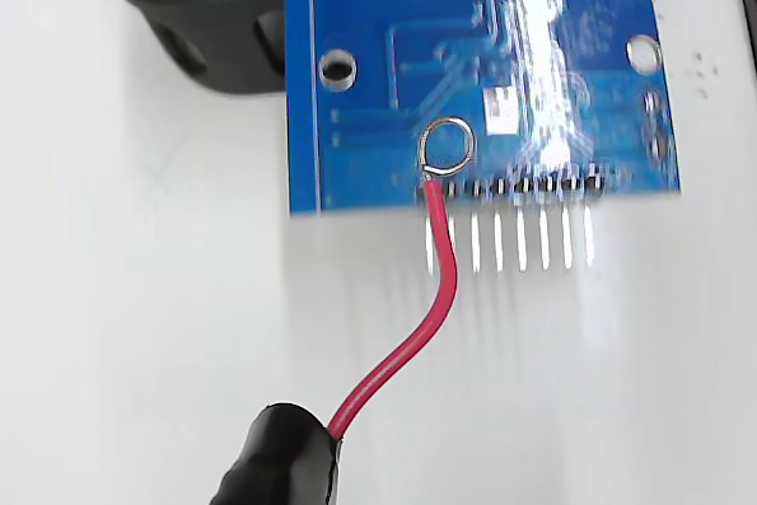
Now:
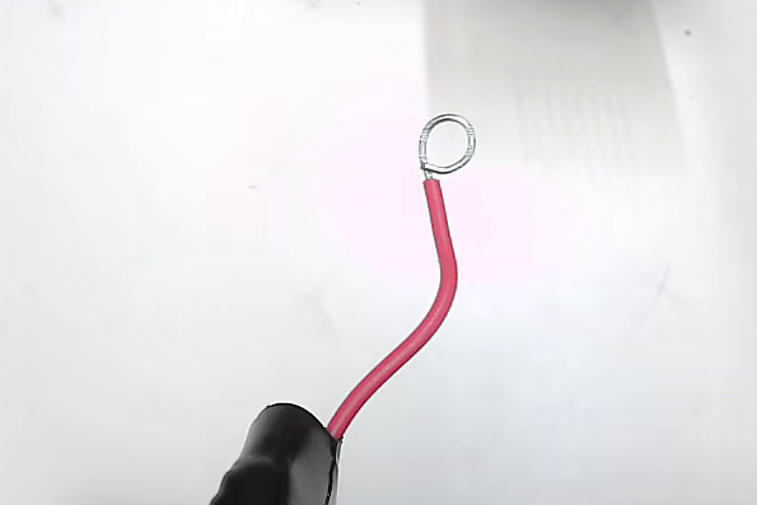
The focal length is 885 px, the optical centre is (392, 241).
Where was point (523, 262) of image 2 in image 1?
[396, 492]
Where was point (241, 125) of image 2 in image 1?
[101, 345]
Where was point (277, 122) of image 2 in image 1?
[136, 341]
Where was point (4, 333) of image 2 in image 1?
out of view
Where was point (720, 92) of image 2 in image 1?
[640, 251]
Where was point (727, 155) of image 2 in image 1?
[638, 340]
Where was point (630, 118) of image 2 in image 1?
[523, 306]
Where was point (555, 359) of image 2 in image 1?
out of view
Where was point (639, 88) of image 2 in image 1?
[537, 261]
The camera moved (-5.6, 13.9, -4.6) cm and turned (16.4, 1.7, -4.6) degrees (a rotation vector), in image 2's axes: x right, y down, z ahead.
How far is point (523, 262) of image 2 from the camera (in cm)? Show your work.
Match in image 1: (396, 492)
Lens distortion: too large to triangulate
Depth ≈ 27.2 cm
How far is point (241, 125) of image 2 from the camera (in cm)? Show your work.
Match in image 1: (101, 345)
Lens distortion: too large to triangulate
Depth ≈ 29.2 cm
